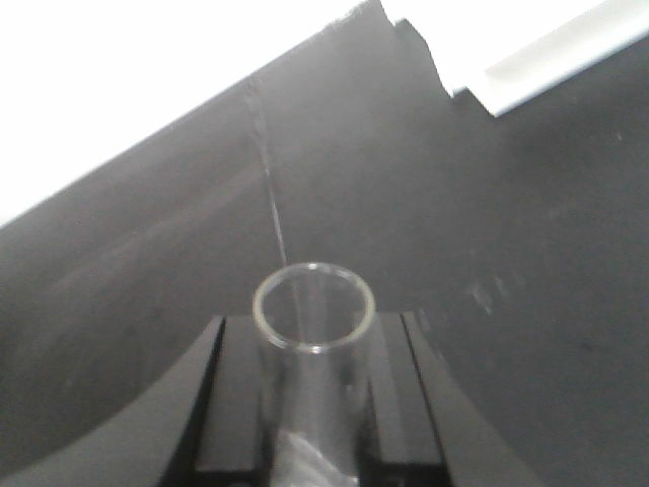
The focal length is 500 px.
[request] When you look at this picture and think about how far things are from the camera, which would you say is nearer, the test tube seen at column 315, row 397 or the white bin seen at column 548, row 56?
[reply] the test tube
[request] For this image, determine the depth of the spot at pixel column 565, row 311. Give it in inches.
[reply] about 9.1in
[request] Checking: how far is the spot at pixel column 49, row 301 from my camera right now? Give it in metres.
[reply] about 0.486m
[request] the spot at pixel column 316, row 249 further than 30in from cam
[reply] no
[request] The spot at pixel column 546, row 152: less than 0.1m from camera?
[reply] no
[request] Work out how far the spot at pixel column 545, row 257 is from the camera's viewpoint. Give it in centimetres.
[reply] about 25.3cm
